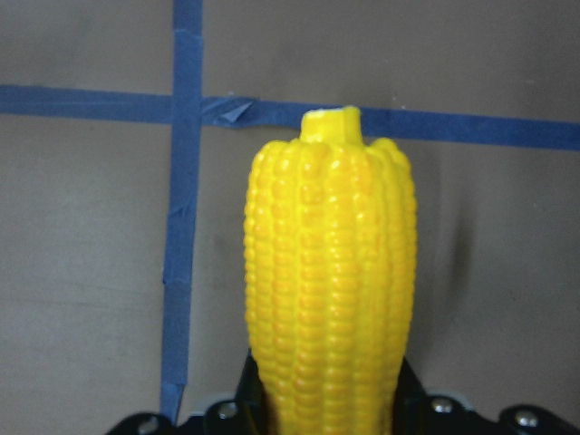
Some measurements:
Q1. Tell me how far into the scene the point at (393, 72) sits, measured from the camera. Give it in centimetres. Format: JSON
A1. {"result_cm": 14.4}

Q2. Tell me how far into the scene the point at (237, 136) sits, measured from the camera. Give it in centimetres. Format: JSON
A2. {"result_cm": 14.5}

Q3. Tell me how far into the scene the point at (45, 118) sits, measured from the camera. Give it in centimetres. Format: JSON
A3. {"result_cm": 14.3}

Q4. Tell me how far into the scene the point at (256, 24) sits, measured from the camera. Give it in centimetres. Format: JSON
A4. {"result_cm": 14.1}

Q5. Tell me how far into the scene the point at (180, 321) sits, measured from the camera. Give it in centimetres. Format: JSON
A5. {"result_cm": 15.2}

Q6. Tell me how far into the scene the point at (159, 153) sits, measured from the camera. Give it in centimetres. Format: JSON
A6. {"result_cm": 14.5}

